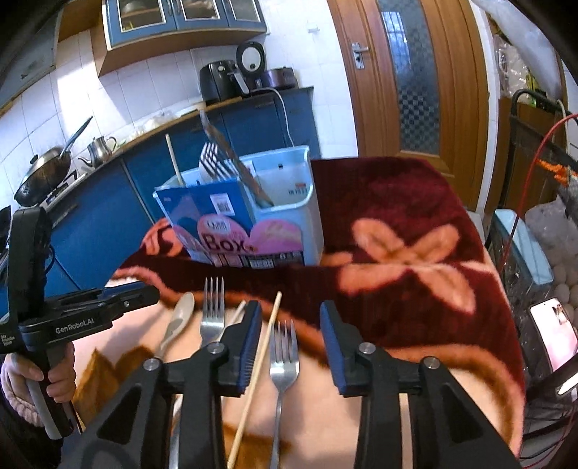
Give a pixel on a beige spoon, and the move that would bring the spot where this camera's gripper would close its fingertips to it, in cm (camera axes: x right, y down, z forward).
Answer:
[177,321], offset (-12.2, 4.1, 8.0)

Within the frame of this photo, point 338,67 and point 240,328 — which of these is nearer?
point 240,328

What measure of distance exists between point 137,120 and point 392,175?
1289mm

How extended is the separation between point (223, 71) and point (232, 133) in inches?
17.73

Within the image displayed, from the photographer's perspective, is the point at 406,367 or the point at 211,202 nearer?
the point at 406,367

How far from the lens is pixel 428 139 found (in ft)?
3.346

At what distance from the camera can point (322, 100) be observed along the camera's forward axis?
1.232m

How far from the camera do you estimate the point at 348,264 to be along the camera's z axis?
8.87 inches

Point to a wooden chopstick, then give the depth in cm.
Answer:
(264, 346), 17.4 cm

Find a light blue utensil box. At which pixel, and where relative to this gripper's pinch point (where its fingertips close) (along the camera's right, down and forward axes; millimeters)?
(307, 217), offset (16, -68, 80)

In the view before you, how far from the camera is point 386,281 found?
0.194m

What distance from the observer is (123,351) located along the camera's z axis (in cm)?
19.1

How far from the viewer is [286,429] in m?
0.118

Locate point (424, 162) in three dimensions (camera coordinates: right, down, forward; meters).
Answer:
(0.280, -0.183, 0.372)

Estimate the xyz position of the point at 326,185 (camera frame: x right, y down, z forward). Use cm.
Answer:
(6.3, -11.3, 37.1)

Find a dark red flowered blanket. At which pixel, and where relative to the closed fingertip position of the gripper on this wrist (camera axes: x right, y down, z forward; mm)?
(397, 217), offset (141, -80, 135)

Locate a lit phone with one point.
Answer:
(553, 325)

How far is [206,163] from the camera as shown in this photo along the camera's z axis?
24.9 cm

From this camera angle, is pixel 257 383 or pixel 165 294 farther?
pixel 165 294

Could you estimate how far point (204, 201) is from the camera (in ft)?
0.662

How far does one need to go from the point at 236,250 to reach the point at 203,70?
126.2 centimetres

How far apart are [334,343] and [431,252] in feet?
0.666

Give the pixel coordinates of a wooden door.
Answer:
(415, 72)
